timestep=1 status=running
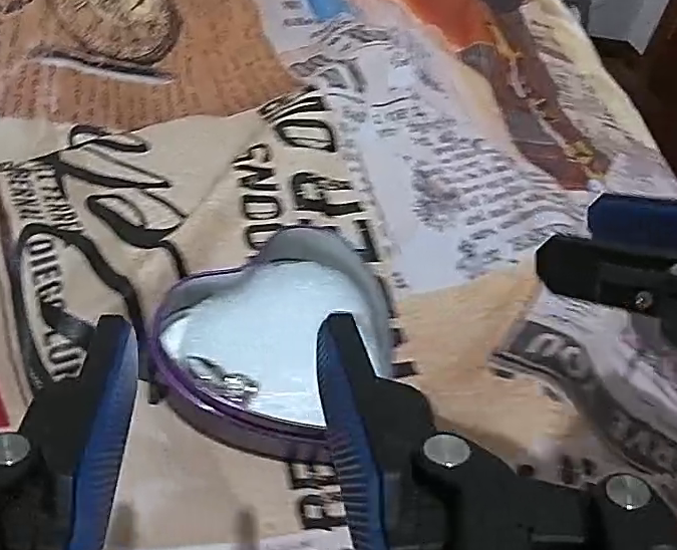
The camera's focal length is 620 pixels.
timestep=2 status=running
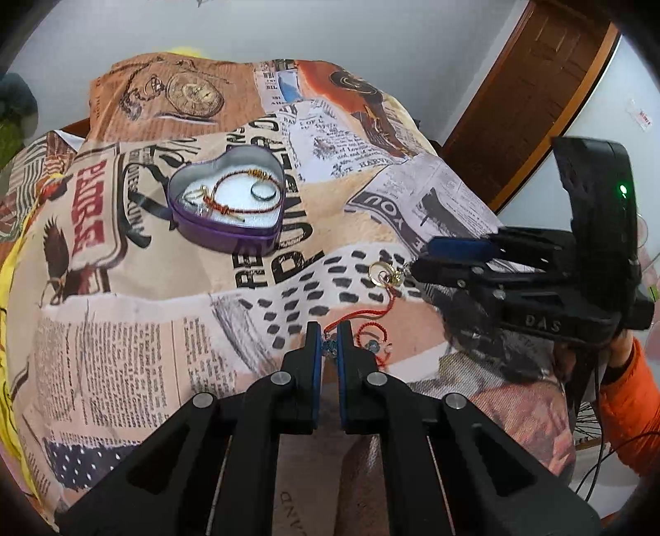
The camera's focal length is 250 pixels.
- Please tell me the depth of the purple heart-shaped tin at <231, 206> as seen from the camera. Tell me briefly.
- About 7.3 inches.
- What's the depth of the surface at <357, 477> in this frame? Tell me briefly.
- Approximately 3.3 inches.
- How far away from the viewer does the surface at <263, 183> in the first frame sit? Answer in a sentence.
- I'd say 13.0 inches.
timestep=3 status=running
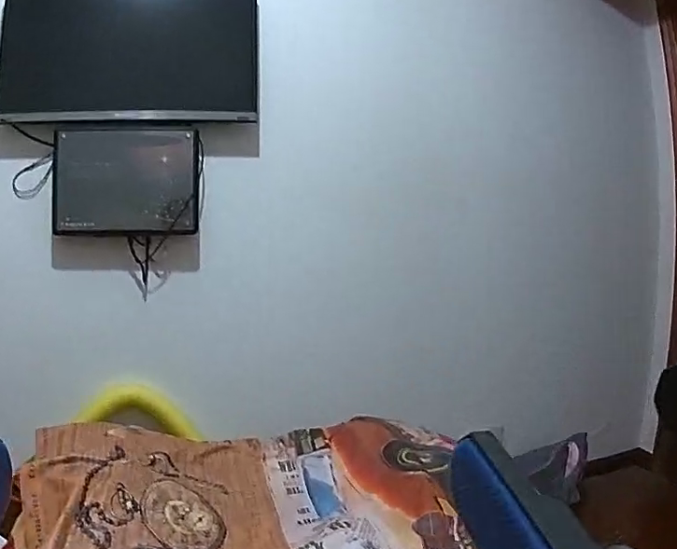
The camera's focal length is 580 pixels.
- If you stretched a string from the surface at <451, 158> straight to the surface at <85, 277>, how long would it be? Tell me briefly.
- Roughly 47.0 inches.
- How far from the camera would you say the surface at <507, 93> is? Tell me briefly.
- Close to 74.7 inches.
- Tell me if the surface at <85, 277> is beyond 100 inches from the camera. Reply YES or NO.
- NO
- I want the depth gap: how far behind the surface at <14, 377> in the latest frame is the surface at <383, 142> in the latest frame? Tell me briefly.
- About 12.5 inches.
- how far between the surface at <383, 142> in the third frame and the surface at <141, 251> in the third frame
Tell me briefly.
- About 31.6 inches, straight-line.
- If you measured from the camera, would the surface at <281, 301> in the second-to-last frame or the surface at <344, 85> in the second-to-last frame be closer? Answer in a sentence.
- I'd say the surface at <281, 301> in the second-to-last frame.
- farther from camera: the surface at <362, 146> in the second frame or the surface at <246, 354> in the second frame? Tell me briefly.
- Looks like the surface at <362, 146> in the second frame.
